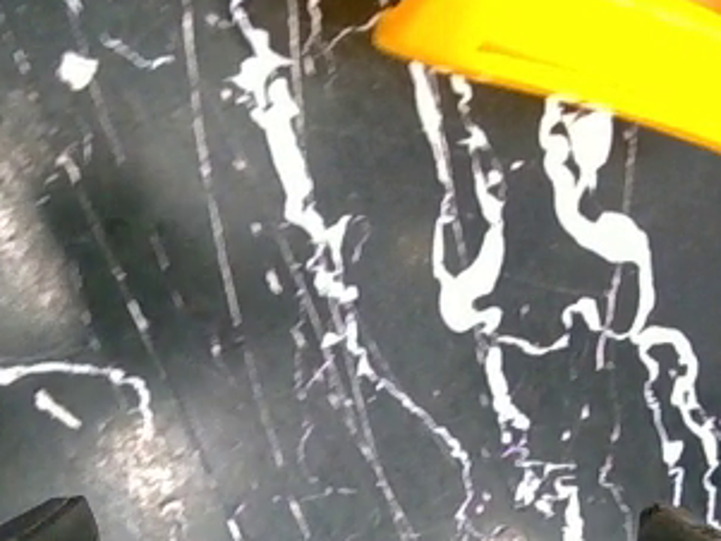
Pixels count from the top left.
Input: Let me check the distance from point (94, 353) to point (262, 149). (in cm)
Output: Around 5.4cm.
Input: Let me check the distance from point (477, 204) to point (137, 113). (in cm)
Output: Around 8.2cm.
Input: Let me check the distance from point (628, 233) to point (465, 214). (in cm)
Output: Around 5.3cm.
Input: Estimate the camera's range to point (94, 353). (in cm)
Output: Around 18.6cm.
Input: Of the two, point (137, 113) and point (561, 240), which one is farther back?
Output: Point (561, 240).
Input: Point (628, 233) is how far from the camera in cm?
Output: Around 24.9cm.
